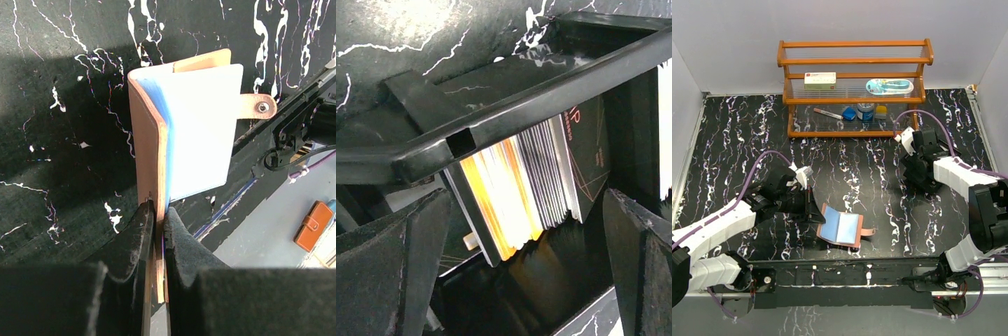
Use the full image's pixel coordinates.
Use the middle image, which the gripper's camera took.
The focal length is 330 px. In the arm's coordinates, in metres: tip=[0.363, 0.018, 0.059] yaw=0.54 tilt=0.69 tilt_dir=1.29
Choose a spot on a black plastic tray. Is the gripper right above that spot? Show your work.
Black plastic tray: pixel (553, 96)
Going straight down, the gripper lands at: (508, 180)
Error right in the picture ≈ -0.007 m (measured parallel to the ground, though from here the point appears right of the landing spot)
Error up in the picture ≈ 0.053 m
Picture right, in the arm's axes = (cos(yaw), sin(yaw)) = (cos(0.54), sin(0.54)) = (0.858, 0.514)
Picture up, in the arm's axes = (-sin(yaw), cos(yaw)) = (-0.514, 0.858)
Move = error right × picture right + error up × picture up = -0.007 × (0.858, 0.514) + 0.053 × (-0.514, 0.858) = (-0.033, 0.042) m
Target = tip + move = (0.363, 0.018) + (-0.033, 0.042) = (0.330, 0.060) m
Length of the move = √((-0.033)² + 0.042²) = 0.053 m
Lined up (within 0.02 m)? 0.053 ≥ 0.02, so no
